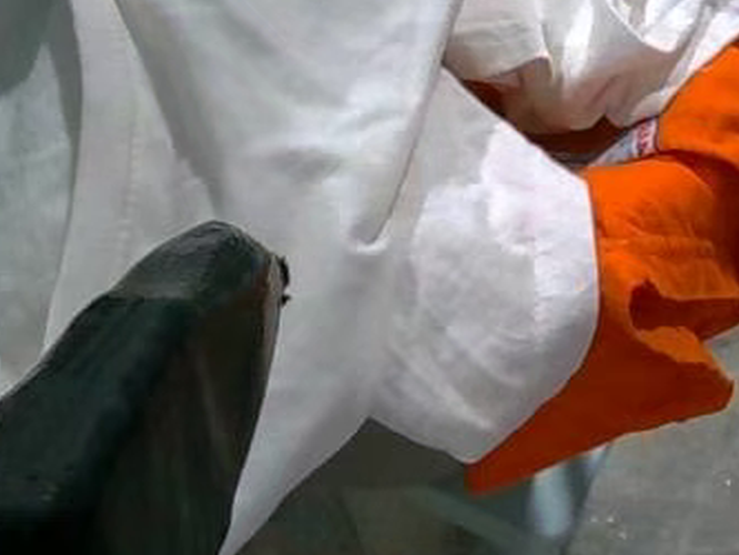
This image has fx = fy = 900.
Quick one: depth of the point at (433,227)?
It's roughly 25.5 cm from the lens.

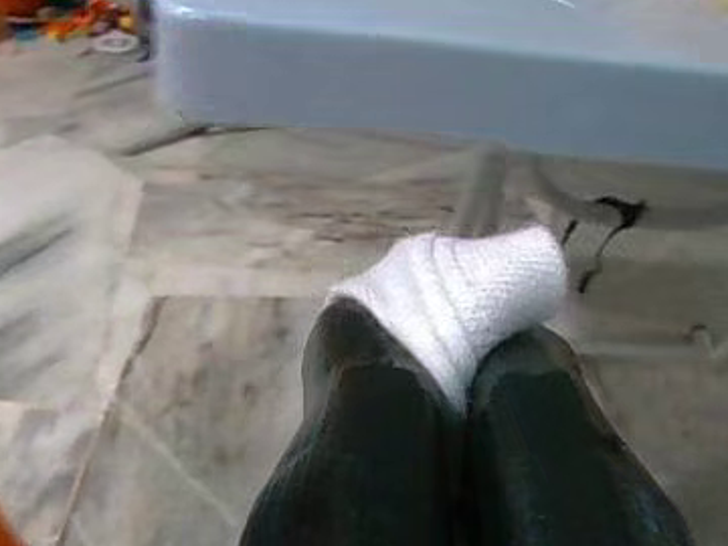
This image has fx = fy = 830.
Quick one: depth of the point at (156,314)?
It's roughly 127.5 cm from the lens.

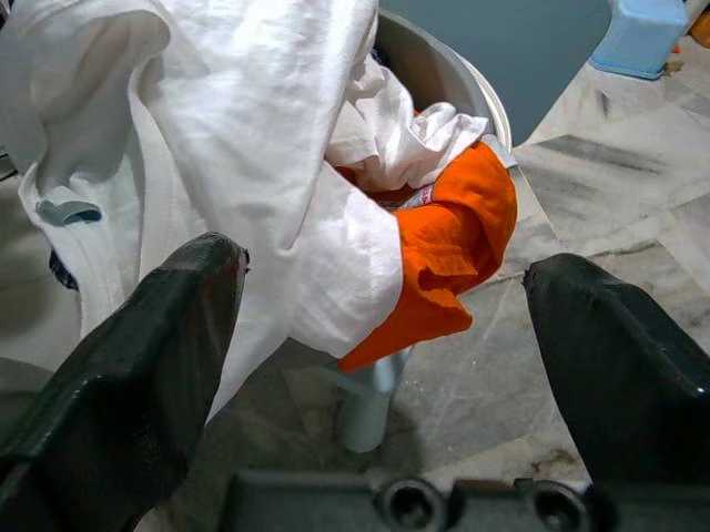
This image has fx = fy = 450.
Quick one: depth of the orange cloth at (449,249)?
It's roughly 28.9 cm from the lens.

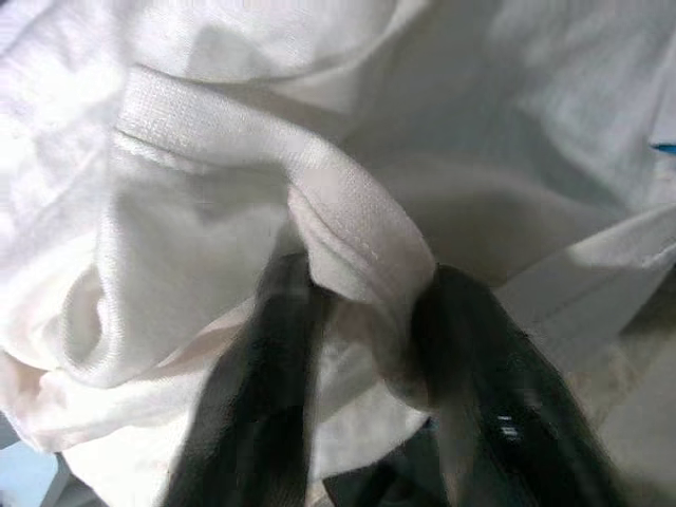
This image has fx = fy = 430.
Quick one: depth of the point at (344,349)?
It's roughly 8.7 cm from the lens.

